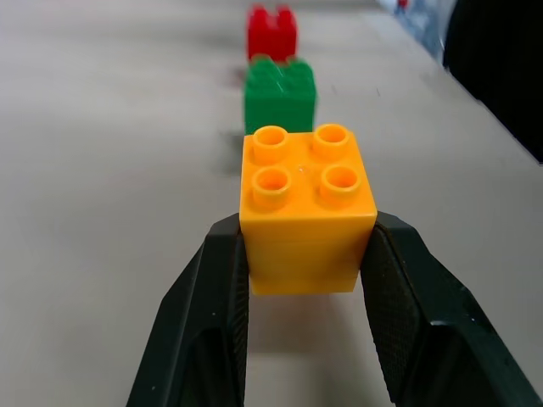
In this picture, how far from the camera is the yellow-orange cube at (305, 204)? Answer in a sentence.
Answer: The depth at the yellow-orange cube at (305, 204) is 8.1 cm.
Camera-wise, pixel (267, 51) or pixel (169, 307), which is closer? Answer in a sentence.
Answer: Of pixel (169, 307) and pixel (267, 51), the one nearer the lens is pixel (169, 307).
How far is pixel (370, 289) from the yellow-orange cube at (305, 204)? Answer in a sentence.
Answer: The 3D distance between pixel (370, 289) and the yellow-orange cube at (305, 204) comes to 2.8 cm.
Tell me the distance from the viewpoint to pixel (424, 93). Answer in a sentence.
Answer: The range from the camera to pixel (424, 93) is 22.3 cm.
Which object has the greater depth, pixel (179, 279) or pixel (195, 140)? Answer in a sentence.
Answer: Between pixel (179, 279) and pixel (195, 140), the object deeper in the scene is pixel (195, 140).
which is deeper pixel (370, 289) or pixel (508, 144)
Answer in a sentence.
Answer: Between pixel (370, 289) and pixel (508, 144), the more distant from the lens is pixel (508, 144).
